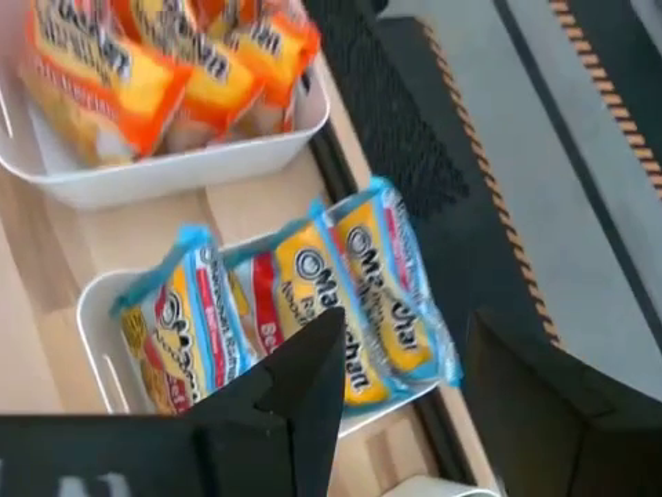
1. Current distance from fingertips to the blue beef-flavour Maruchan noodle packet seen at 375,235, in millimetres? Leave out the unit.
174
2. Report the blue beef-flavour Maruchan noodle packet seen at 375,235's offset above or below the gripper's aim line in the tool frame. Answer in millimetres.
down by 33
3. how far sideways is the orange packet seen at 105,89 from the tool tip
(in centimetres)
left by 16.3
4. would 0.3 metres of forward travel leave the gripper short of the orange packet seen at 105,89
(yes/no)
No.
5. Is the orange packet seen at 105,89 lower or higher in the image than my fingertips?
Higher.
